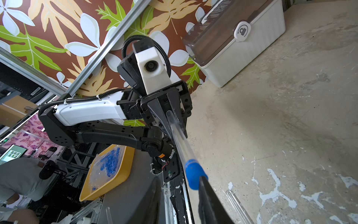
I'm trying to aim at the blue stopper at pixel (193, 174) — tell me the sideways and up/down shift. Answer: The horizontal and vertical correction to target the blue stopper at pixel (193, 174) is 1.2 centimeters to the right and 0.2 centimeters up.
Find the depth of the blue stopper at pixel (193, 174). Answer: In camera coordinates, the blue stopper at pixel (193, 174) has a depth of 9.9 centimeters.
